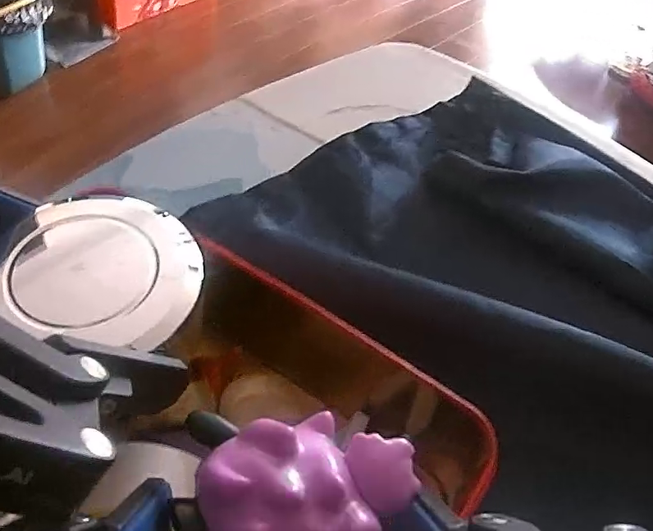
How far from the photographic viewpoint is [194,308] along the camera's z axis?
0.183 m

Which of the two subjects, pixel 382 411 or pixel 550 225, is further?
pixel 550 225

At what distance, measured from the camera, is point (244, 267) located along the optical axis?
215mm

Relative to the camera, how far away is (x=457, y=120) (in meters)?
0.413

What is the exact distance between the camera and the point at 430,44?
2301 millimetres

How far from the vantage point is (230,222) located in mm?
299

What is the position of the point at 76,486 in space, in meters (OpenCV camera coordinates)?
(-0.047, 0.041, 0.103)

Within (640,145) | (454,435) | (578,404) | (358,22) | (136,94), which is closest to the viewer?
(454,435)

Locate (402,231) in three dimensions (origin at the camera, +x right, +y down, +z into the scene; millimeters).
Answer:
(42, -19, 336)

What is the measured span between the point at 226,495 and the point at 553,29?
3084mm

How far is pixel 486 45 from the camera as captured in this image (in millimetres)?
2413

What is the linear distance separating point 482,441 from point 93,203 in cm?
15.2

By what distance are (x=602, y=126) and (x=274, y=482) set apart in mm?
2355

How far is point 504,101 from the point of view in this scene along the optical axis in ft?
1.394

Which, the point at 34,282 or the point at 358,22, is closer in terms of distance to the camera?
the point at 34,282

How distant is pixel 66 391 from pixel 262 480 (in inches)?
1.80

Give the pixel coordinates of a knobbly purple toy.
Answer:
(291,520)

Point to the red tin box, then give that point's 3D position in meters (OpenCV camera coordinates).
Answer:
(476, 446), at (0.050, 0.058, 0.189)

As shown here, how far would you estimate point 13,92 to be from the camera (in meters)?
1.661
